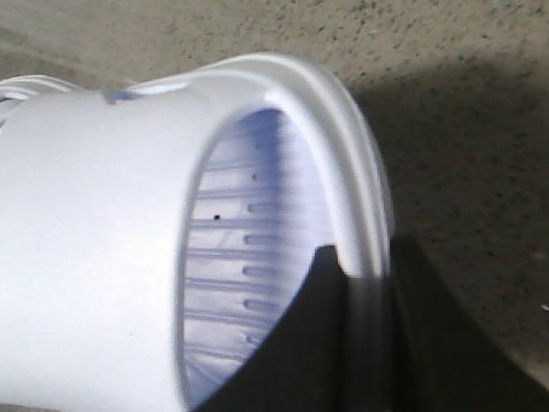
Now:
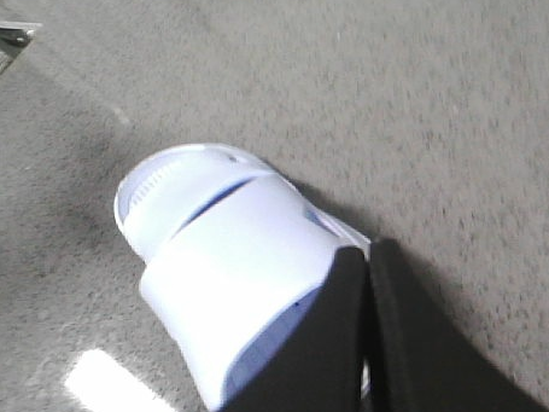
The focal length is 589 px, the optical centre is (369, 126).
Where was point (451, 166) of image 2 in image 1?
[396, 34]
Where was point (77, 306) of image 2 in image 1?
hidden
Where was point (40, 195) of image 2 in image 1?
hidden
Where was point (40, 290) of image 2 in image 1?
hidden
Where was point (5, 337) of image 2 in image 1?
hidden
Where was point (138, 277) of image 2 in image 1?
hidden
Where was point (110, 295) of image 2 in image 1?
hidden
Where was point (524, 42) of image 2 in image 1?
out of view
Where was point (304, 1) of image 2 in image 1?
out of view
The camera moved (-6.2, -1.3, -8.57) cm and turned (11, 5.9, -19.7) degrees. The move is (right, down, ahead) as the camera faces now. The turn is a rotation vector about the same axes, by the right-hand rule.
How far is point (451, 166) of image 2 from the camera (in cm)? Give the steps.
Same point in image 1: (396, 34)
Lens distortion: small
Without the rotation = (396, 34) rotated by (-11, -5.9, 19.7) degrees = (346, 150)
Parallax in x = 346 - 451 = -105 px
Pixels from centre = 346 - 369 = -23 px
Depth = (focal length * move right - pixels from centre * move ahead) / parallax = (589 * (-6.2) - (-23) * (-8.57)) / (-105) = (-3651.8 - 197.11) / (-105) = -3848.91 / (-105) = 36.7 cm
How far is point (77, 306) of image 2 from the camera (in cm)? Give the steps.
Same point in image 1: hidden, so can't triangulate
Depth ~ 44.6 cm
